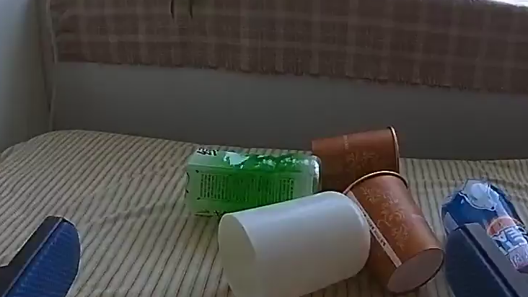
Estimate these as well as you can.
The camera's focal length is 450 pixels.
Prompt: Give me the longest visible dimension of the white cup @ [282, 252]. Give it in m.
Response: 0.109 m

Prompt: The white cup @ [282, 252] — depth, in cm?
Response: 27.4 cm

